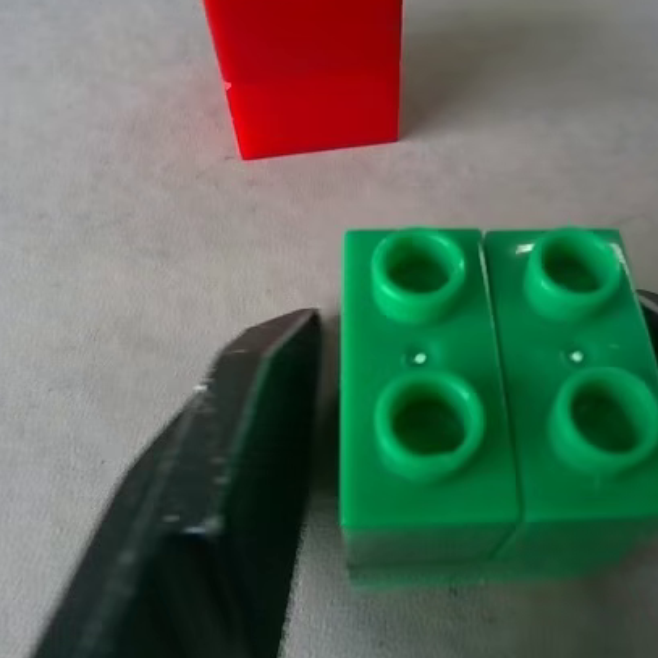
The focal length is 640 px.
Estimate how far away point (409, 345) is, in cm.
7.4
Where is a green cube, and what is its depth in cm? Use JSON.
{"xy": [510, 404], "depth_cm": 7.1}
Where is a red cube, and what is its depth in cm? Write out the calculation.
Position in the image: (307, 33)
Endpoints: (210, 30), (401, 30)
Span in pixels = 401 - 210 = 191 px
Real span: about 3.1 cm
Depth = focal length * real span / span in pixels = 640 * 3.1 / 191 = 10.4 cm
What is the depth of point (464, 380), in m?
0.07
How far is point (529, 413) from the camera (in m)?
0.07
